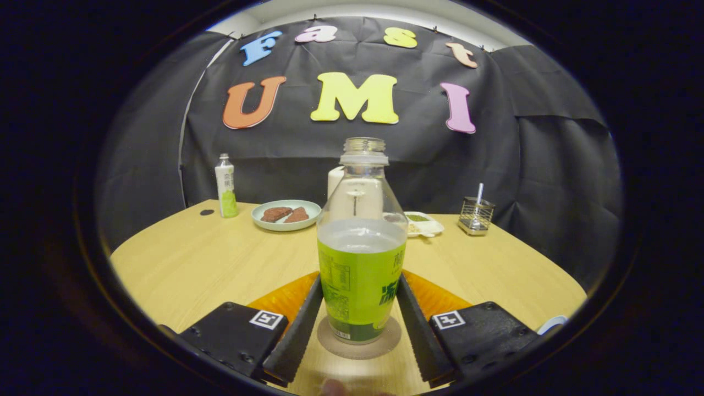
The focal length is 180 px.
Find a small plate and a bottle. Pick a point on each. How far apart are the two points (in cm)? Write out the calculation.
Small plate: at (279, 226), depth ≈ 39.3 cm
Bottle: at (363, 223), depth ≈ 10.8 cm
Gap across the image ≈ 19.6 cm
Depth gap = 39.3 - 10.8 = 28.5 cm
Total distance = √(gap across the image² + depth gap²) = √(19.6² + 28.5²) = 34.6 cm
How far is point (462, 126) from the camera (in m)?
0.596
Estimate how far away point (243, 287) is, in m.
0.192
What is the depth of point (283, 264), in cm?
28.5
